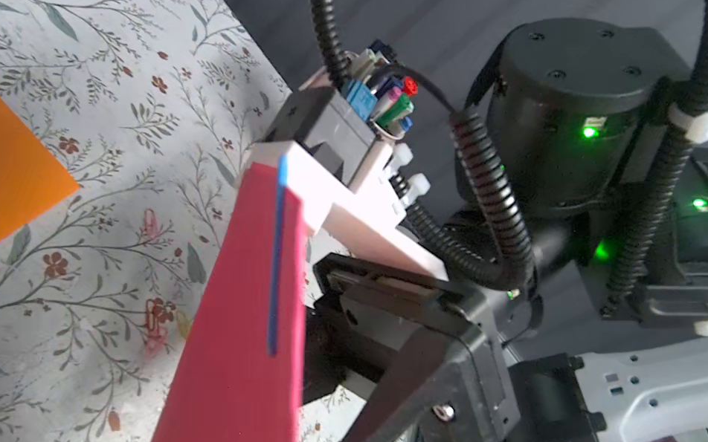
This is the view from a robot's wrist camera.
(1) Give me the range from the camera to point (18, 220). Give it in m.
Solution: I'd estimate 0.269m.
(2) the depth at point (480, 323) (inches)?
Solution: Point (480, 323) sits about 7.5in away.
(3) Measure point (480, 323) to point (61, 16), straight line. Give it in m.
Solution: I get 0.382m.
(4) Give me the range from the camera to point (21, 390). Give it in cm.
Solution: The camera is 23.0cm from point (21, 390).
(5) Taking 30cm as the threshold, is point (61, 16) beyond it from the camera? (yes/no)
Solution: yes
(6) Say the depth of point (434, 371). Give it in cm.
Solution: Estimated at 17.7cm.
